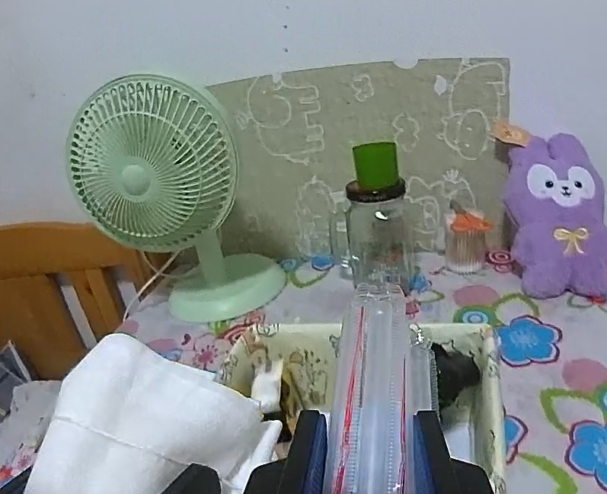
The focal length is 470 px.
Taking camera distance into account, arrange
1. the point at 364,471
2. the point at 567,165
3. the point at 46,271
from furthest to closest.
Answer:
the point at 46,271, the point at 567,165, the point at 364,471

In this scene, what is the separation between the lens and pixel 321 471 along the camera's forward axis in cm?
9.7

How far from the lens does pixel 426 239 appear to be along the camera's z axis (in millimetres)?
685

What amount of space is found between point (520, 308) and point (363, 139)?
0.317 meters

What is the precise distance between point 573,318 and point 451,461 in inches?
18.34

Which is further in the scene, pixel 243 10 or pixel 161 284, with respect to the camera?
pixel 161 284

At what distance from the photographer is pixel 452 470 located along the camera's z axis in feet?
0.276

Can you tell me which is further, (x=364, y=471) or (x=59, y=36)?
(x=59, y=36)

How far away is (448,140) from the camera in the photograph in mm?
621

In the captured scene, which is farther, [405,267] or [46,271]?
[46,271]

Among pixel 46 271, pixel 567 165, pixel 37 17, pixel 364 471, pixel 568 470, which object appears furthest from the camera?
pixel 46 271

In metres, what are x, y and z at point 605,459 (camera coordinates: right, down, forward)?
(0.234, 0.161, 0.282)

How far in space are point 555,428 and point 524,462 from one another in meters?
0.048

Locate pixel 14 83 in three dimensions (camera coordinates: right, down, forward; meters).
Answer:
(-0.553, -0.323, 0.732)

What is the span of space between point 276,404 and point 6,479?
1.070 ft

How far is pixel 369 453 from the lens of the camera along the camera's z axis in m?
0.099

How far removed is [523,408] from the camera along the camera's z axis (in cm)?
35.8

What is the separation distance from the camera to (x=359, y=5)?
0.576 m

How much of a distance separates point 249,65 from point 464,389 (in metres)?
0.534

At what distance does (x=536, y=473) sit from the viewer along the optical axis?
29.1 cm

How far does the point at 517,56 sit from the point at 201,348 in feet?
1.822

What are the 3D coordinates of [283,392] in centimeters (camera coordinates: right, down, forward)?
(-1.6, 10.5, 33.1)

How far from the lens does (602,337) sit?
0.421 m
